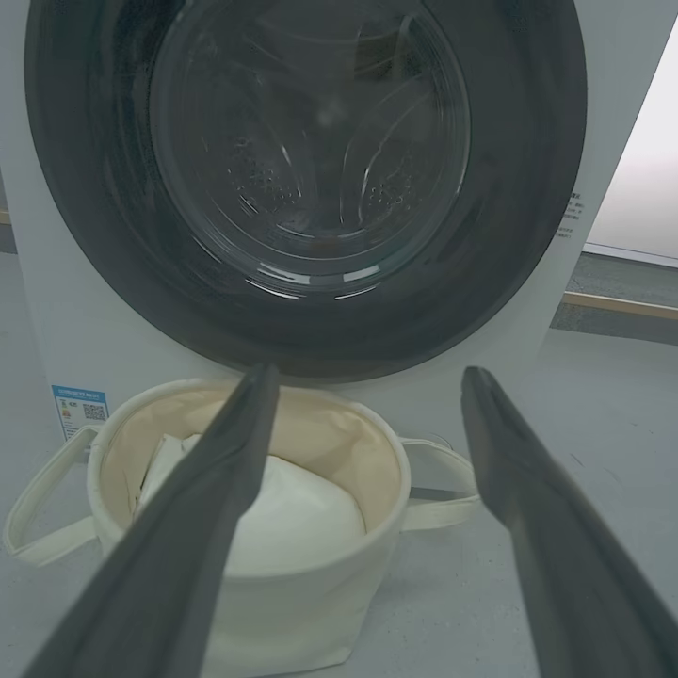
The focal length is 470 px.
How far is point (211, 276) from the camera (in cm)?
49.7
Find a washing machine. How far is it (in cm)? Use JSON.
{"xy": [306, 170], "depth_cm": 50.0}
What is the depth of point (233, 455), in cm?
8.1
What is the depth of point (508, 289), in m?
0.48
